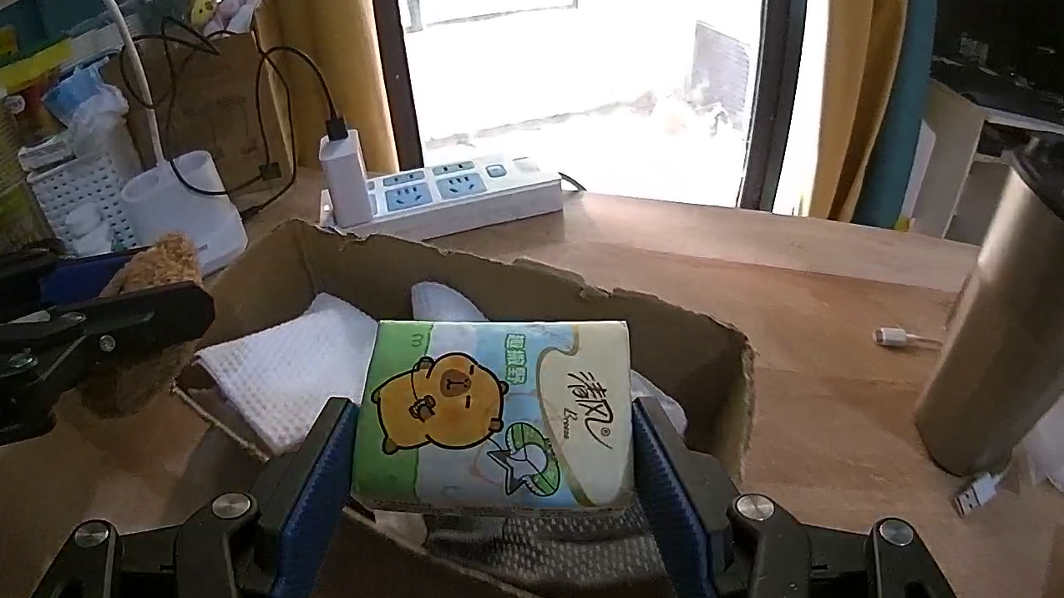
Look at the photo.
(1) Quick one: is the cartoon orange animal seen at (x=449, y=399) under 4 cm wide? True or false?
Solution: True
